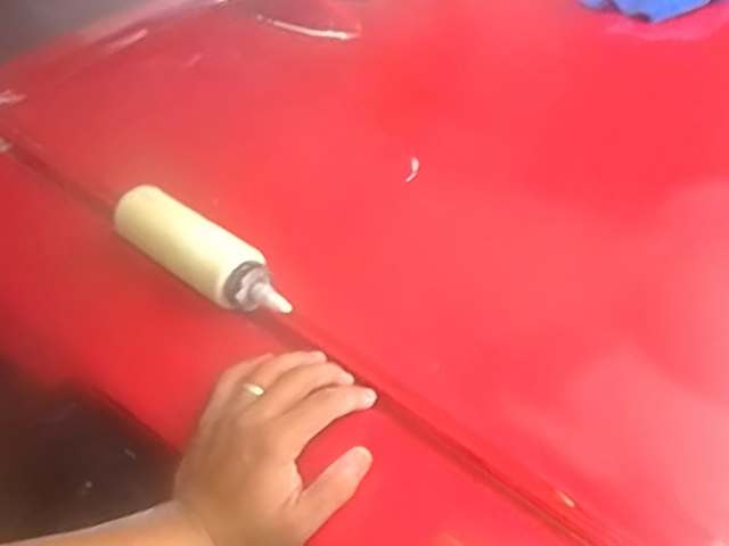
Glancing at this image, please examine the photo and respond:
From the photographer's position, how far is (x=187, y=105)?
1023mm

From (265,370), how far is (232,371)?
0.025 m

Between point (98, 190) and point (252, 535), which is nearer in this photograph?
point (252, 535)

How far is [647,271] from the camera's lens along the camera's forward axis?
648mm

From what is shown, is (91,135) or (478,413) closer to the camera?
(478,413)

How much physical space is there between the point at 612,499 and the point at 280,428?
220 mm

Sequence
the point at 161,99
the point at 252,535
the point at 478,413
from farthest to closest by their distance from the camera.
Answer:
the point at 161,99 → the point at 478,413 → the point at 252,535

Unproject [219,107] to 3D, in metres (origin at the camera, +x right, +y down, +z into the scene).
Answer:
(-0.194, -0.221, 1.035)

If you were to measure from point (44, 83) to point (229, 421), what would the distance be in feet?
2.146

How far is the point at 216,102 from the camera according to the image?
1029 mm

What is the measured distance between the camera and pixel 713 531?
1.625ft

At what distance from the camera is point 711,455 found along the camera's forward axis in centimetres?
53.6

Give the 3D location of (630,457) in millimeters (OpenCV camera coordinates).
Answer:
(178, 124, 518)

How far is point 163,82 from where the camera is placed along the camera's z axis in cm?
98.5

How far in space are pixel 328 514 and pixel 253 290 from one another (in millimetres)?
191

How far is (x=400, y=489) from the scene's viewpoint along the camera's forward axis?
0.523 metres

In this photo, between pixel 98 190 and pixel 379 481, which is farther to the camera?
pixel 98 190

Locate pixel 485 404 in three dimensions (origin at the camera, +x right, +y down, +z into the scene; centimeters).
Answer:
(8.5, 9.2, 54.3)

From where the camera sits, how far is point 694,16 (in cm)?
105.4

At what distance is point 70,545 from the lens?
1.462 feet

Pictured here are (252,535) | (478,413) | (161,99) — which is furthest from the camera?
(161,99)

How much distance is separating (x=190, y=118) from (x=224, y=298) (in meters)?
0.497

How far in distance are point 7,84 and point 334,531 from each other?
83.3 cm
